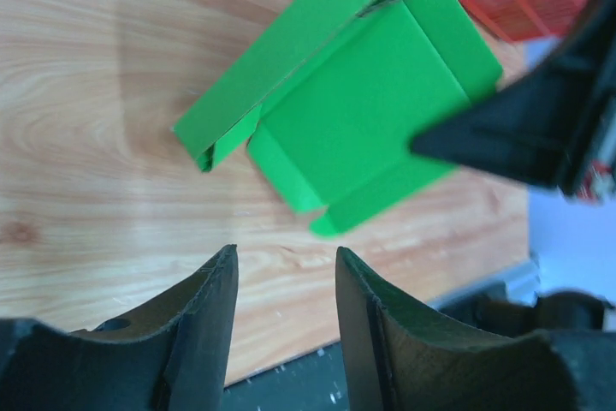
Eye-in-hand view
Looking through the camera, the bright green thin cardboard box @ (359, 68) is about 21.5 centimeters away.
In the left-right direction, the bright green thin cardboard box @ (359, 68) is displaced from the claw by 4.2 centimeters to the right.
